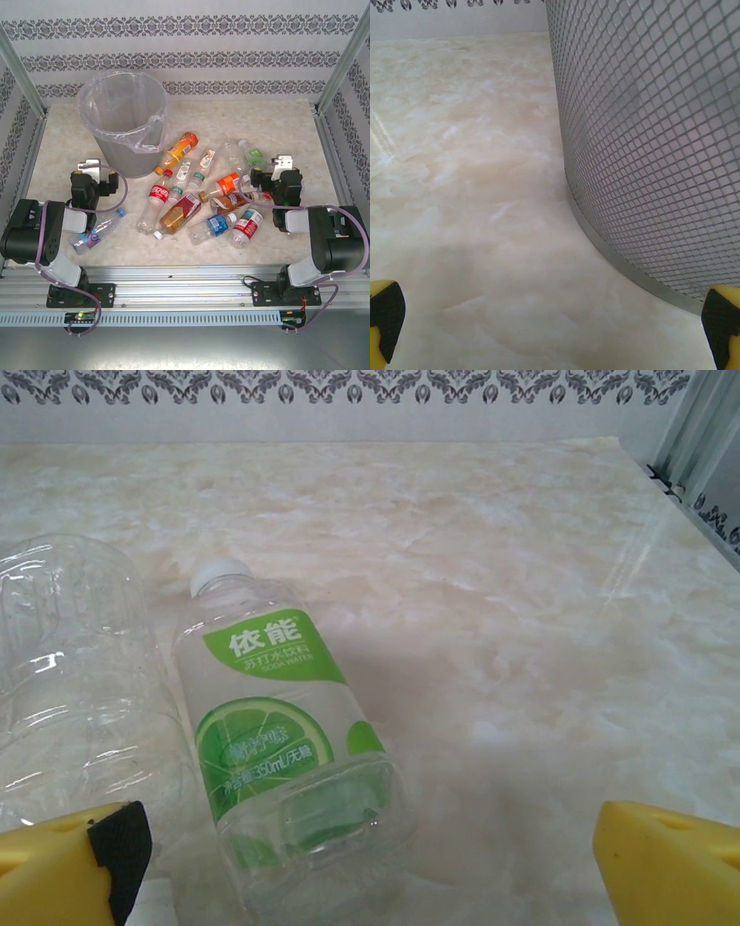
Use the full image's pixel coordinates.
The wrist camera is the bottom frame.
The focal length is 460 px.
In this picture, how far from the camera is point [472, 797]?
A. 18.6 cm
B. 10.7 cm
A.
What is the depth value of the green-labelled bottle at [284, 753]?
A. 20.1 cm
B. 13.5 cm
B.
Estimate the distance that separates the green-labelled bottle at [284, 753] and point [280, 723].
1.1 cm
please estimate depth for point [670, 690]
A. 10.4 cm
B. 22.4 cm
B.
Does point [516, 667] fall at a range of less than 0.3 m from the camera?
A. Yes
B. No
A.
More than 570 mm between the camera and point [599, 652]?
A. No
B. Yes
A.
